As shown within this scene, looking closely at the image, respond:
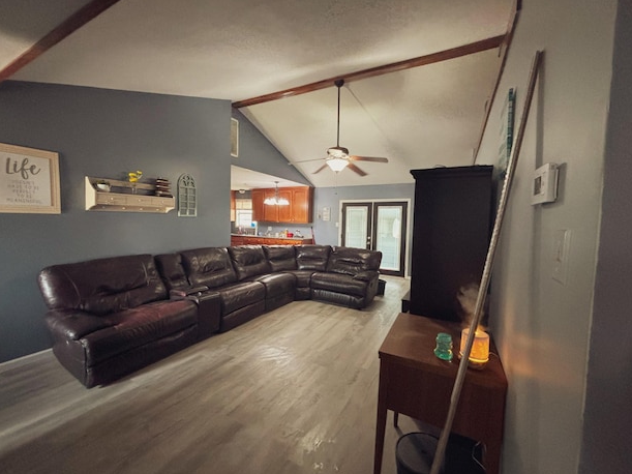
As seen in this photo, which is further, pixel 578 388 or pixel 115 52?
pixel 115 52

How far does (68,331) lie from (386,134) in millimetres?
5128

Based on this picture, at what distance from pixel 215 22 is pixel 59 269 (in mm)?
2549

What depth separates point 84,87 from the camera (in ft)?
9.07

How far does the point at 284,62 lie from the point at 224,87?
3.72 feet

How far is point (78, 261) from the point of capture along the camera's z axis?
2.78 metres

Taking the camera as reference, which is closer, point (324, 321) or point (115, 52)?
point (115, 52)

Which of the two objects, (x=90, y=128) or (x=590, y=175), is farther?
(x=90, y=128)

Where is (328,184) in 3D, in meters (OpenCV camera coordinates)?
(0.33, -1.44, 7.52)

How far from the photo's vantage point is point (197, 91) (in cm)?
358

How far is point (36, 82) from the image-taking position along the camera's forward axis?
2.44m

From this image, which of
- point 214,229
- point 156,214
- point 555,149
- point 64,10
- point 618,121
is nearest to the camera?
point 618,121

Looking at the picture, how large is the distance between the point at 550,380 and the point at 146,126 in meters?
4.15

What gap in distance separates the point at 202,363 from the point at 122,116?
2884 millimetres

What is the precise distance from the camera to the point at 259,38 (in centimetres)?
228

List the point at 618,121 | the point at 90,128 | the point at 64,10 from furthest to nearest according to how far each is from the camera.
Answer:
the point at 90,128, the point at 64,10, the point at 618,121

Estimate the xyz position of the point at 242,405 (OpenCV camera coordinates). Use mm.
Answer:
(-548, 1246, 2009)

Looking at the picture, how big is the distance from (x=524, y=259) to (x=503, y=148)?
87 cm

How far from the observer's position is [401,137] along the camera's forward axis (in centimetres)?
505

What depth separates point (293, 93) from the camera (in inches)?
162

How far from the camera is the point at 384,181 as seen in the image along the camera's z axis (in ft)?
22.4

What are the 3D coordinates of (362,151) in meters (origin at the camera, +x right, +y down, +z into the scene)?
(0.98, -1.81, 5.80)

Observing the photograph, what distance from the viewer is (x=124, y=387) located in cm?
215
